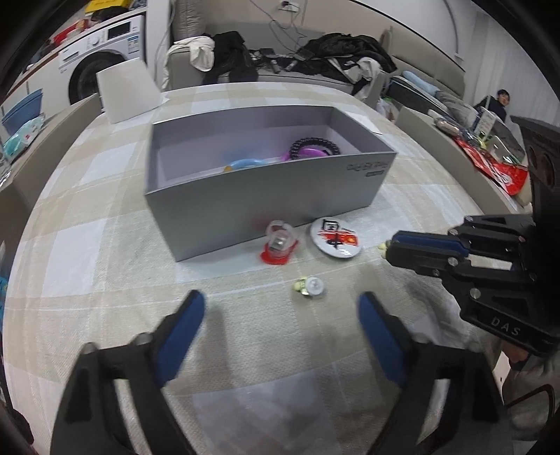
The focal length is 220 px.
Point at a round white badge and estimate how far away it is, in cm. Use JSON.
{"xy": [335, 239], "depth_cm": 15.8}
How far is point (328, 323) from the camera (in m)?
0.13
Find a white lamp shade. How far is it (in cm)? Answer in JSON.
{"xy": [126, 89], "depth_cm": 24.0}
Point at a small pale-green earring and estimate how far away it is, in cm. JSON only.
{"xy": [310, 287], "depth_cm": 13.0}
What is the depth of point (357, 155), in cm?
13.2
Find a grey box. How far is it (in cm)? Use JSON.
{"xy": [266, 196], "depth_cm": 12.7}
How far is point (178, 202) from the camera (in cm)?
10.0
